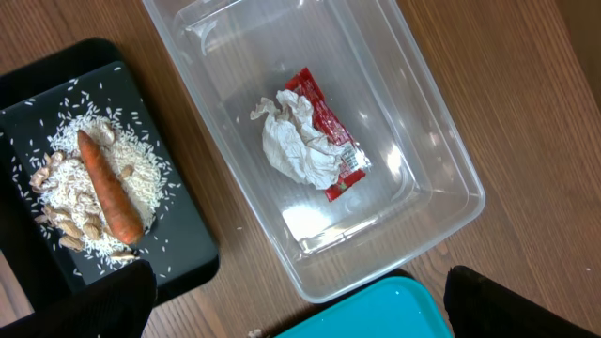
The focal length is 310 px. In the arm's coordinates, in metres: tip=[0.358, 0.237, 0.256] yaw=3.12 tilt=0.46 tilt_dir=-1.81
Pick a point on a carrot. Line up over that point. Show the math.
Carrot: at (122, 215)
Where the gripper would land: (276, 196)
Error right in the image: about -0.161 m
Error up in the image: about -0.017 m
Image right, in the arm's axes = (cos(yaw), sin(yaw)) = (cos(3.12), sin(3.12)) = (-1.000, 0.022)
Image up, in the arm's axes = (-sin(yaw), cos(yaw)) = (-0.022, -1.000)
Move = error right * image right + error up * image up = -0.161 * (-1.000, 0.022) + (-0.017) * (-0.022, -1.000) = (0.161, 0.013) m
Target = tip + move = (0.358, 0.237) + (0.161, 0.013) = (0.519, 0.250) m
Distance to move = sqrt(0.161^2 + 0.013^2) = 0.162 m
Lined up before moving (within 0.02 m)? 0.162 >= 0.02, so no
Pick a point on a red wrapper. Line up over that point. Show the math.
Red wrapper: at (301, 84)
Where the gripper would land: (276, 196)
Error right in the image: about 0.022 m
Error up in the image: about 0.117 m
Image right, in the arm's axes = (cos(yaw), sin(yaw)) = (cos(3.12), sin(3.12)) = (-1.000, 0.022)
Image up, in the arm's axes = (-sin(yaw), cos(yaw)) = (-0.022, -1.000)
Move = error right * image right + error up * image up = 0.022 * (-1.000, 0.022) + 0.117 * (-0.022, -1.000) = (-0.025, -0.117) m
Target = tip + move = (0.358, 0.237) + (-0.025, -0.117) = (0.333, 0.120) m
Distance to move = sqrt((-0.025)^2 + (-0.117)^2) = 0.120 m
Lined up before moving (within 0.02 m)? 0.120 >= 0.02, so no
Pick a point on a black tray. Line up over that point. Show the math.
Black tray: at (88, 62)
Where the gripper would land: (276, 196)
Error right in the image: about -0.201 m
Error up in the image: about 0.144 m
Image right, in the arm's axes = (cos(yaw), sin(yaw)) = (cos(3.12), sin(3.12)) = (-1.000, 0.022)
Image up, in the arm's axes = (-sin(yaw), cos(yaw)) = (-0.022, -1.000)
Move = error right * image right + error up * image up = -0.201 * (-1.000, 0.022) + 0.144 * (-0.022, -1.000) = (0.198, -0.148) m
Target = tip + move = (0.358, 0.237) + (0.198, -0.148) = (0.556, 0.089) m
Distance to move = sqrt(0.198^2 + (-0.148)^2) = 0.247 m
Lined up before moving (within 0.02 m)? 0.247 >= 0.02, so no
